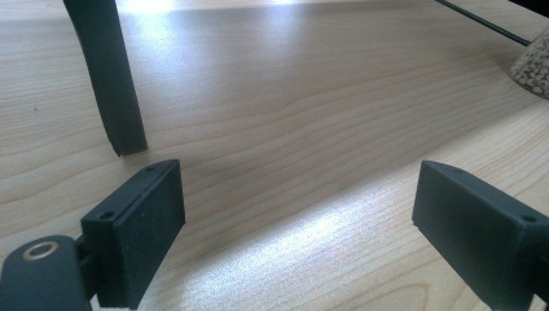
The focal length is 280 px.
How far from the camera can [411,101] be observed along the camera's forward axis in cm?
21.4

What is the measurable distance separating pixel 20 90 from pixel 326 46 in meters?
0.220

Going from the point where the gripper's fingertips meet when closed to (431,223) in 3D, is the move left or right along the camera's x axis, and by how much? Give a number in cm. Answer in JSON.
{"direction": "right", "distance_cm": 3.3}

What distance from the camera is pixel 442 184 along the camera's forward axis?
7.2 centimetres

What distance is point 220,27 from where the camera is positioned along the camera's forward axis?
237 mm

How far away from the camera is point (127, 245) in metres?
0.061

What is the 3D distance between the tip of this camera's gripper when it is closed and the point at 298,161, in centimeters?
4.1

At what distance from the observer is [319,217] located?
0.434 feet

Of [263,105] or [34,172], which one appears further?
[263,105]

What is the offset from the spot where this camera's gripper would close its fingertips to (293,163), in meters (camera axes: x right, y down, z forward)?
(0.000, -0.002, 0.039)

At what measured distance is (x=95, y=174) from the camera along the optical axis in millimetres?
127

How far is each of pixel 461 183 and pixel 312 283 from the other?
70 mm

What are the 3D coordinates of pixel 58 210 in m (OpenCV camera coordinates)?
(-0.087, 0.023, 0.113)

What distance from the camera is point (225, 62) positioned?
0.205 metres

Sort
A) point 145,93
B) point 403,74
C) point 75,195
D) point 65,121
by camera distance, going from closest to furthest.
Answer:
point 75,195 < point 65,121 < point 145,93 < point 403,74

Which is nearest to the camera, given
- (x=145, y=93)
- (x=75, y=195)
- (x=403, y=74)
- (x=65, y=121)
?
(x=75, y=195)

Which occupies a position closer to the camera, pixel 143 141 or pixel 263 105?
pixel 143 141

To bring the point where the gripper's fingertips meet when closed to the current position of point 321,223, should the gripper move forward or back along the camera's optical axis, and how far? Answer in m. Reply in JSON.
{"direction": "forward", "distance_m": 0.018}

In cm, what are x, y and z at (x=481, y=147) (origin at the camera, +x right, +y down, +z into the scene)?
(14.2, -0.5, 19.0)

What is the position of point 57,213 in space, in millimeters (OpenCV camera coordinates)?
(-87, 24, 112)

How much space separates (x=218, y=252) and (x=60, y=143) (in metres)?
0.095

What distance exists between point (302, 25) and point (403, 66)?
4.00 inches

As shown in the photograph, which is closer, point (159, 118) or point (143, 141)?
point (143, 141)

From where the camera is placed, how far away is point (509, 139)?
0.202 metres

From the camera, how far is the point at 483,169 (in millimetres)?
176

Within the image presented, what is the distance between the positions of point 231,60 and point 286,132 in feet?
0.264

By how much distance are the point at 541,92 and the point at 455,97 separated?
10.1 centimetres
